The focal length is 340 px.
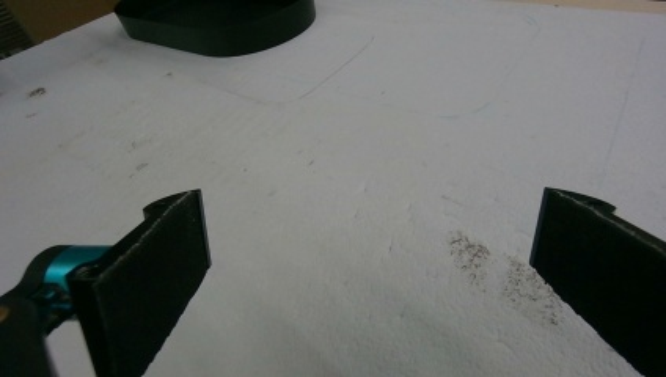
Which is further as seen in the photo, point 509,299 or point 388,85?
point 388,85

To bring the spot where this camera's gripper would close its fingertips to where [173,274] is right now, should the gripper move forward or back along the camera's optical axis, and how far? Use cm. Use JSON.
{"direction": "back", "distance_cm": 3.6}

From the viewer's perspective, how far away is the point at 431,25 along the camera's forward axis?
0.328 m

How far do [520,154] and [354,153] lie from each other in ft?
0.319

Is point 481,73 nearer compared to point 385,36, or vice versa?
point 481,73

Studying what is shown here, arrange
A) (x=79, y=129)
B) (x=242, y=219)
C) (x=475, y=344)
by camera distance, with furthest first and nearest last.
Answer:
(x=79, y=129)
(x=242, y=219)
(x=475, y=344)

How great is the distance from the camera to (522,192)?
0.583 feet

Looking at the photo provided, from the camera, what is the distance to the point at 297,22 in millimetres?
353

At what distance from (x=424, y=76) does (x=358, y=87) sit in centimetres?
5.2

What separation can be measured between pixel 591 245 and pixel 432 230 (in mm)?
97

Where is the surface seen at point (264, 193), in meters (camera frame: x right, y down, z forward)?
(-0.041, 0.004, 0.206)

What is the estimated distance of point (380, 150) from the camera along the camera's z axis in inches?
8.53

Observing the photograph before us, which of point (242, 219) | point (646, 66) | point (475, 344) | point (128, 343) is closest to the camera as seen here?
point (128, 343)

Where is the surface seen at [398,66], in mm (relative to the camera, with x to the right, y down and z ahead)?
(54, -101, 284)

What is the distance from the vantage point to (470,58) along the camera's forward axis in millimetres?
275

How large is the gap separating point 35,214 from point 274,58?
0.747 ft

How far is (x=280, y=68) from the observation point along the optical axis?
0.316 metres

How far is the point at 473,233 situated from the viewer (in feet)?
0.543

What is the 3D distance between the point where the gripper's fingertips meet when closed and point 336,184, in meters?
0.090

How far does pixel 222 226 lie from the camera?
0.194m

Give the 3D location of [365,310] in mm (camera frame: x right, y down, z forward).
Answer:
(14, 53, 148)

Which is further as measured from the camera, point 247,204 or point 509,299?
point 247,204

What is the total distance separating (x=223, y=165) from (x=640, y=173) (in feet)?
0.783

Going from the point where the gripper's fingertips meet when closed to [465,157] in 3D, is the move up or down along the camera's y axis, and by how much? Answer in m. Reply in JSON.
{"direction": "up", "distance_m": 0.024}

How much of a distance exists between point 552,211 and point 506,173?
11.2 centimetres

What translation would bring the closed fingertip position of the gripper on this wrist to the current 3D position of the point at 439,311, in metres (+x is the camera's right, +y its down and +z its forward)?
(0.036, 0.045, 0.030)

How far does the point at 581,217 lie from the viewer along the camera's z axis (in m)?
0.076
